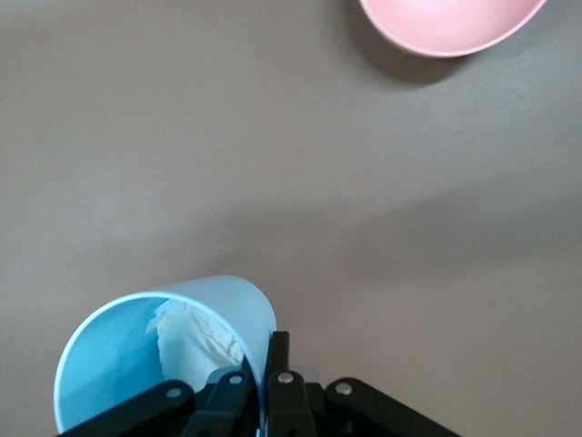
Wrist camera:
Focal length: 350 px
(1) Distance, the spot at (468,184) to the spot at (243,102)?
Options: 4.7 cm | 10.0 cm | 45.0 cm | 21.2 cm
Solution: 21.2 cm
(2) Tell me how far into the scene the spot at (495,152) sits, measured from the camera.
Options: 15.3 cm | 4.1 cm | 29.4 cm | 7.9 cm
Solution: 29.4 cm
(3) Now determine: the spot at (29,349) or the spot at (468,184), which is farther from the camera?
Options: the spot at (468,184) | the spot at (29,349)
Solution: the spot at (29,349)
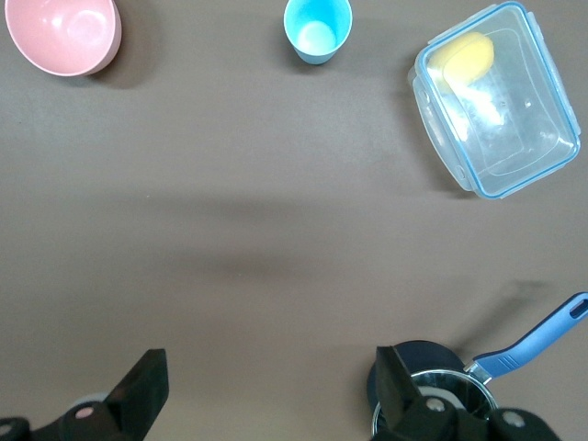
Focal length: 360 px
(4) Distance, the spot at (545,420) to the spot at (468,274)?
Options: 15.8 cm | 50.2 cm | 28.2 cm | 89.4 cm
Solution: 28.2 cm
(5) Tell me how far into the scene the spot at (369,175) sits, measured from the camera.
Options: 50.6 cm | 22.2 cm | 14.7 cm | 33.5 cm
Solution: 50.6 cm
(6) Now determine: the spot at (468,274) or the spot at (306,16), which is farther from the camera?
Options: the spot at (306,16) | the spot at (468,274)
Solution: the spot at (468,274)
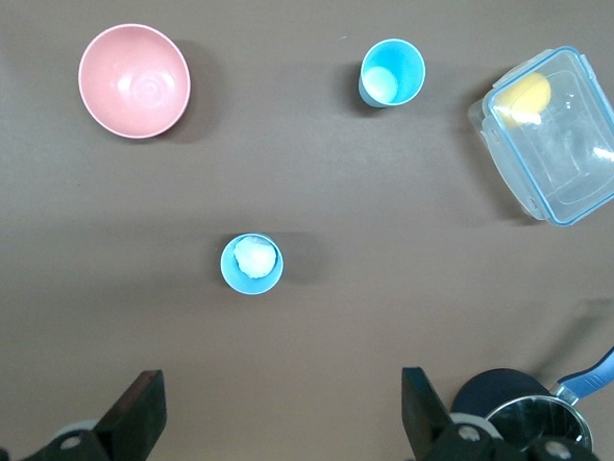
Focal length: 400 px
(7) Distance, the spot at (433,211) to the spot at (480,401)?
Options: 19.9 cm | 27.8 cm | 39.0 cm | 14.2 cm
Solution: 27.8 cm
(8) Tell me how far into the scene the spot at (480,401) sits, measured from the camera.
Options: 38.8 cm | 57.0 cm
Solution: 57.0 cm
